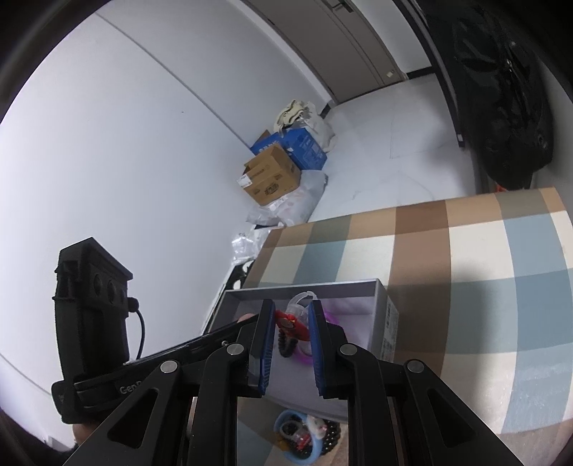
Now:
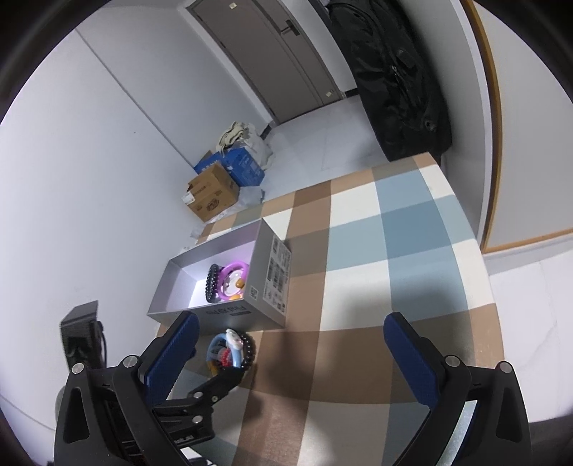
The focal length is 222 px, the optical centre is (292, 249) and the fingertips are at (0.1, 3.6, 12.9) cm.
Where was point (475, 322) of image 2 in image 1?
out of view
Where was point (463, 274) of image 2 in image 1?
out of view
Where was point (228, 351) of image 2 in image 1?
[307, 437]
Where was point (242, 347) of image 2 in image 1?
[325, 435]
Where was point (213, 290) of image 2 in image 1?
[293, 344]
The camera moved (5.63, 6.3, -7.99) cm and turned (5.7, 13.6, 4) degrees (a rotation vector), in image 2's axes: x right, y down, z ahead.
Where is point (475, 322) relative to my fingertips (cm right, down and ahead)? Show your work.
Same point in image 1: out of view, so can't triangulate
Estimated depth ≈ 11.3 cm
Right of the camera ≈ 13.3 cm
Down from the camera ≈ 5.4 cm
Offset = (right, down, depth) − fingertips = (13.3, 5.4, 11.3) − (0.1, 3.6, 12.9) = (13.2, 1.8, -1.6) cm
Between the fingers? no
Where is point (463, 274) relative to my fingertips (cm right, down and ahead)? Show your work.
Same point in image 1: out of view, so can't triangulate
Estimated depth ≈ 14.0 cm
Right of the camera ≈ 13.9 cm
Down from the camera ≈ 2.0 cm
Offset = (right, down, depth) − fingertips = (13.9, 2.0, 14.0) − (0.1, 3.6, 12.9) = (13.8, -1.6, 1.1) cm
Between the fingers? no
